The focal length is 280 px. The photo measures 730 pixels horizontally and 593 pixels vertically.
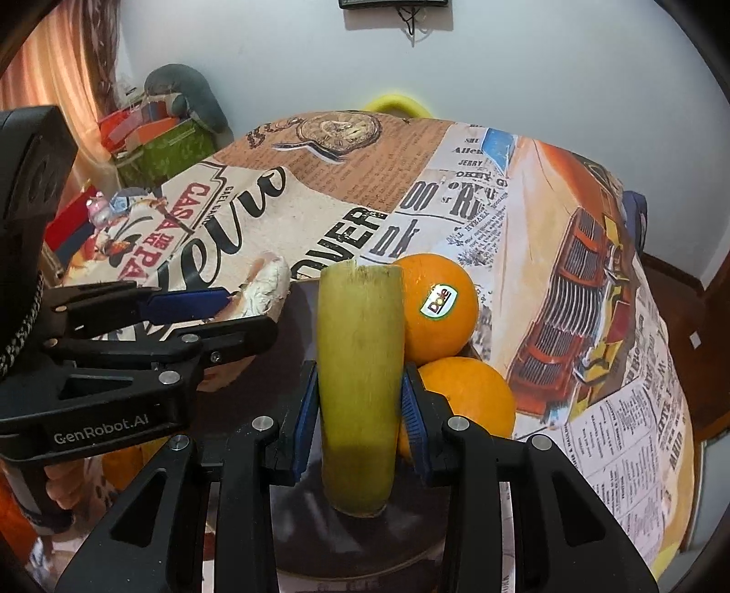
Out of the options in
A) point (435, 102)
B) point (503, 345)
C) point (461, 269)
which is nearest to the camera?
point (461, 269)

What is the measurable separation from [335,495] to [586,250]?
29.8cm

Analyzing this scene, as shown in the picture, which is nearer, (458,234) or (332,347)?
(332,347)

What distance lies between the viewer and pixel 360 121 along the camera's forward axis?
39.9 centimetres

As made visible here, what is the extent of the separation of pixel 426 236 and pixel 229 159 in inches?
13.06

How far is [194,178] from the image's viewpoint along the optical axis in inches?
13.31

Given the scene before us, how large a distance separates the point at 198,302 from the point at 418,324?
0.123 meters

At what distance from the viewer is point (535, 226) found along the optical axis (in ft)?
0.764

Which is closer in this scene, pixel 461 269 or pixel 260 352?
pixel 260 352

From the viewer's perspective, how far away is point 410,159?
344 millimetres

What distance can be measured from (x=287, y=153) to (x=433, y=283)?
31.1cm

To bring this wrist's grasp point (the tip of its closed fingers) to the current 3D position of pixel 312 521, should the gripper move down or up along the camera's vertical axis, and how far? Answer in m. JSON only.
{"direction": "down", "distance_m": 0.079}

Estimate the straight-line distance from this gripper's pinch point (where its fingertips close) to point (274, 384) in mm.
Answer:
69

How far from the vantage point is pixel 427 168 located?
1.081 ft

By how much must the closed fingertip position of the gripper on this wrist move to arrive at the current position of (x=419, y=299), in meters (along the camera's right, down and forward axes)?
(0.031, -0.038, 0.013)

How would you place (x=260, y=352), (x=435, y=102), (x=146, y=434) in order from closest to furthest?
(x=146, y=434)
(x=260, y=352)
(x=435, y=102)

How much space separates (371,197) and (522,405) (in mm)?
261

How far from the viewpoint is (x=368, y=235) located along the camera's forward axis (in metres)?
0.273

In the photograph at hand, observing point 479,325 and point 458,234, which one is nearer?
point 479,325

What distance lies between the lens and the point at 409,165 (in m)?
0.337

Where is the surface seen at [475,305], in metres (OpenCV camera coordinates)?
(0.066, 0.002, 0.147)

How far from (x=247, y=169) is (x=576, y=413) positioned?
453mm

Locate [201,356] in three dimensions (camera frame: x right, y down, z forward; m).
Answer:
(-0.059, 0.021, 0.095)

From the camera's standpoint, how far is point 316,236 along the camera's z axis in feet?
0.907

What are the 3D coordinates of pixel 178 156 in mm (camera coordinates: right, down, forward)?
(-897, -734, 1071)

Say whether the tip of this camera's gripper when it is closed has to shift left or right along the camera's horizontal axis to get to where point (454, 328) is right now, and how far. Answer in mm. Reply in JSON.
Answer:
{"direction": "right", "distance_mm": 49}

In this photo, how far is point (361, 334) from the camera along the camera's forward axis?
0.100 m
